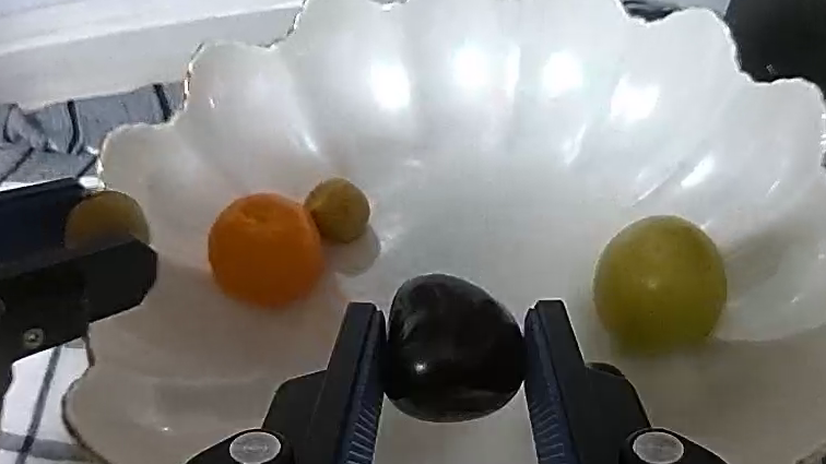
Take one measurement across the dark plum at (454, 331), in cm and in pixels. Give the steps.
True size ~ 2.7 cm
Opposite edges: (454, 276), (454, 423)
Size in pixels = 423 - 276 = 147 px
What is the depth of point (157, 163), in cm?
25.4
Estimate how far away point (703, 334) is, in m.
0.21
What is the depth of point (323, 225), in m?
0.26
